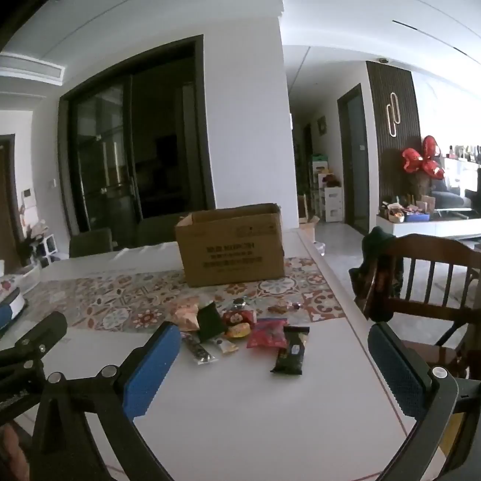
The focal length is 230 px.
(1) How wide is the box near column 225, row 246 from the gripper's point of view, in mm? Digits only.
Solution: 225
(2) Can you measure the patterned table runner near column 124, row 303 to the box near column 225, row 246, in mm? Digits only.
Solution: 293
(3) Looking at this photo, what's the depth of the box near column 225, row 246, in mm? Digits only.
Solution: 478
